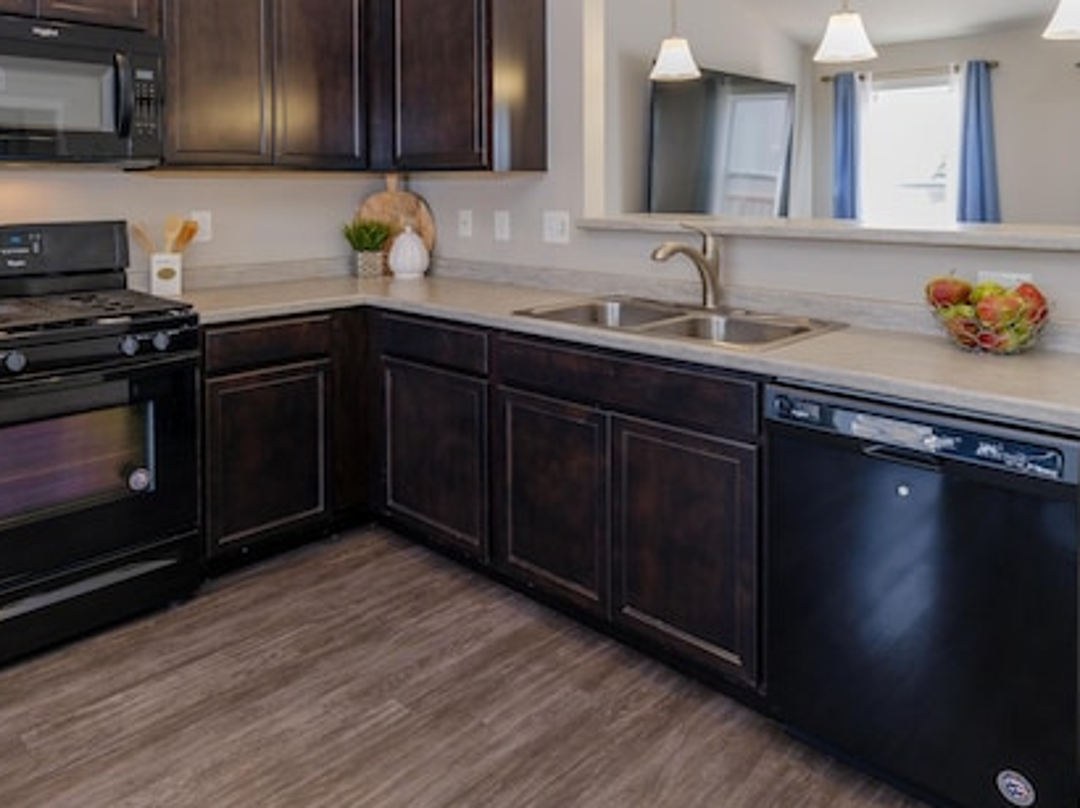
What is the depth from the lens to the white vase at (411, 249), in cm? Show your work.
Opposite edges: (408, 224), (408, 280)
Real span across the view ≈ 23.3 cm
Span in the image = 280 - 224 = 56 px
Focal length ≈ 940 px
Distance = focal length · real span / span in the image = 940 · 23.3 / 56 = 391.1 cm
